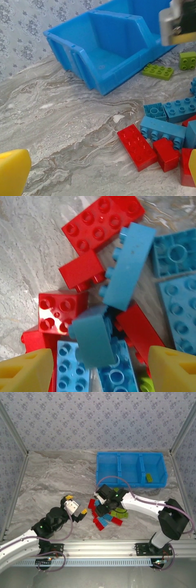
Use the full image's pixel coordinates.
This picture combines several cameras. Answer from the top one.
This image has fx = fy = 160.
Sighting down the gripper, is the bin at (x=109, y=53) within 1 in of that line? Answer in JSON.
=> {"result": true}
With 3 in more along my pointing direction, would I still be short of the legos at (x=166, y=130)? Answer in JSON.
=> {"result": true}
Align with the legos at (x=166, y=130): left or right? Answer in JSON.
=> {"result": "right"}
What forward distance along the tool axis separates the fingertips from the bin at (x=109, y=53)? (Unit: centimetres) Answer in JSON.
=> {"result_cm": 42.1}
